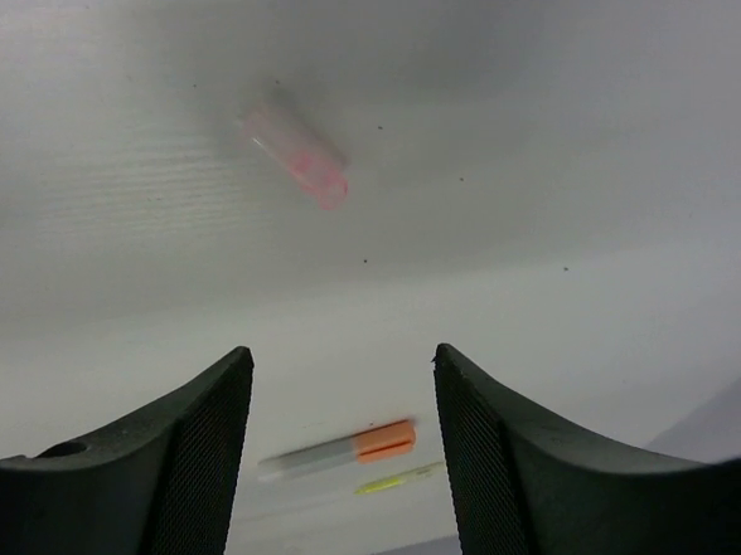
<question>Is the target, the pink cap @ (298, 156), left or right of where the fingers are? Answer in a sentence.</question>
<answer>In this image, the pink cap @ (298, 156) sits on the gripper's left.</answer>
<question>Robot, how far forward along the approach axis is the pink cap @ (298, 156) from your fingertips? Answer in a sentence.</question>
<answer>Counting only the direction the gripper points, the pink cap @ (298, 156) is ahead of the jaw tips by 5.1 cm.</answer>
